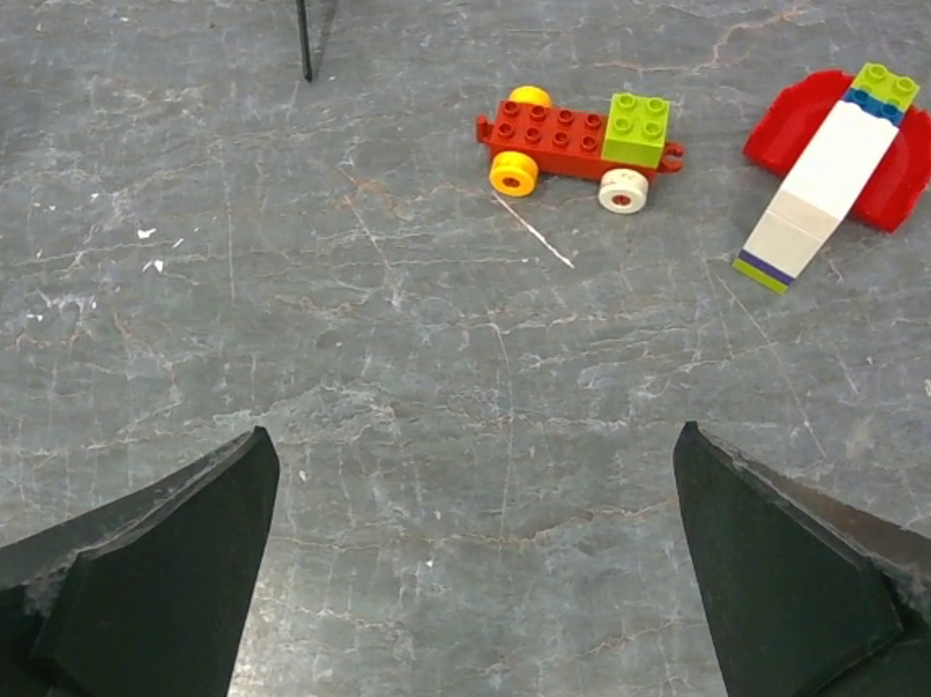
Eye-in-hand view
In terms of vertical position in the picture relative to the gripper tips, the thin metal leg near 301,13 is further up.
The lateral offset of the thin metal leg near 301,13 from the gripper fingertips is 0.12 meters left.
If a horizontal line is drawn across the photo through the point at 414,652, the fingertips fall above it.
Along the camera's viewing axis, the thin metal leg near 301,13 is 0.45 meters out.
